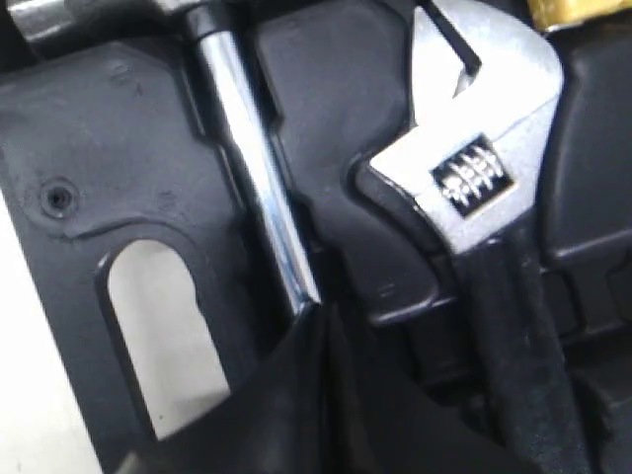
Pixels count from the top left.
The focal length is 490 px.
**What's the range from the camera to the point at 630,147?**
The point at 630,147 sits about 4.2 in away.

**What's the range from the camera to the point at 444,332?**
The point at 444,332 sits about 4.5 in away.

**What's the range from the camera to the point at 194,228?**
The point at 194,228 sits about 4.4 in away.

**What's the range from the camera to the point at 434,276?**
The point at 434,276 sits about 4.4 in away.

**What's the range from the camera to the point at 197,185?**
The point at 197,185 sits about 4.3 in away.

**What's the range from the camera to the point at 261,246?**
The point at 261,246 sits about 4.5 in away.

